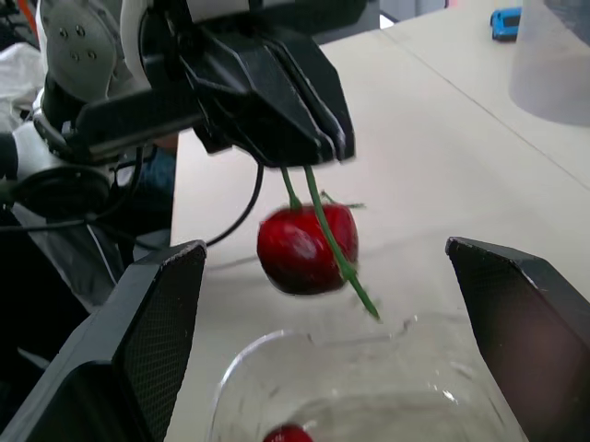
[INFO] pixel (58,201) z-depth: 11.2 inches
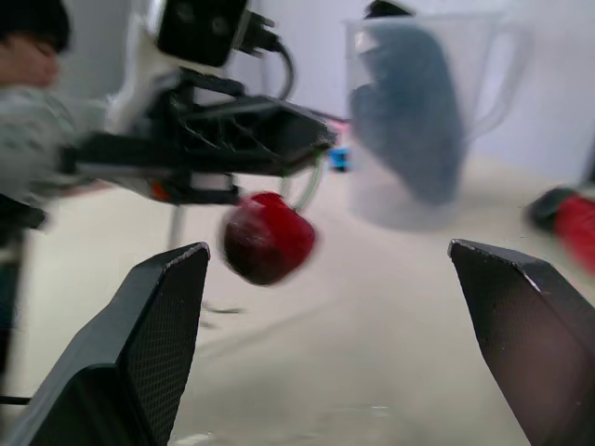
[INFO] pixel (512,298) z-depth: 2.9 inches
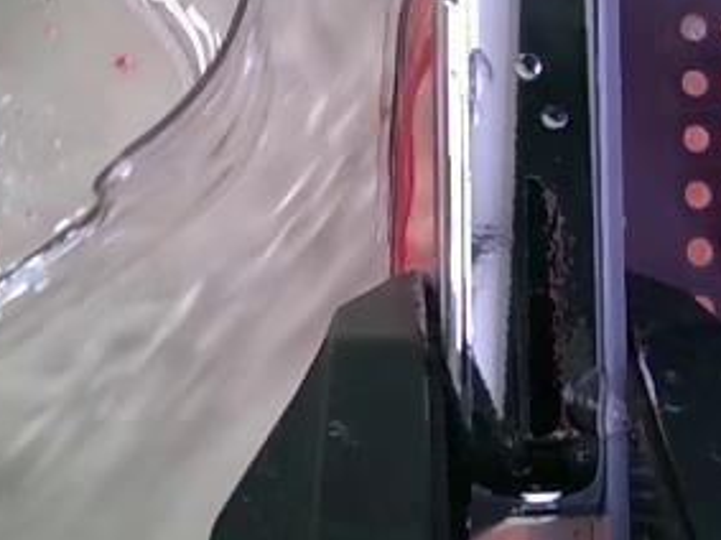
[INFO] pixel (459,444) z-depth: 2.9 inches
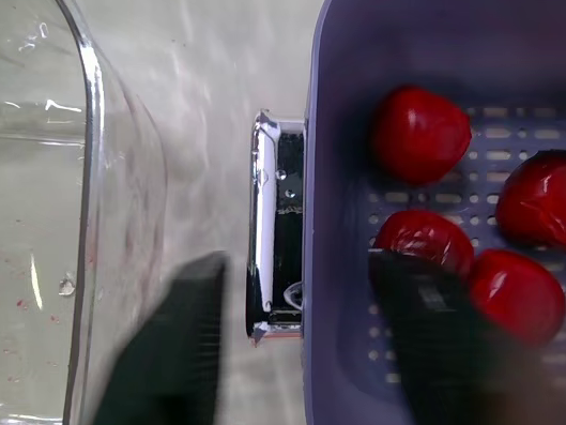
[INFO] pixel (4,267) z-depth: 5.6 inches
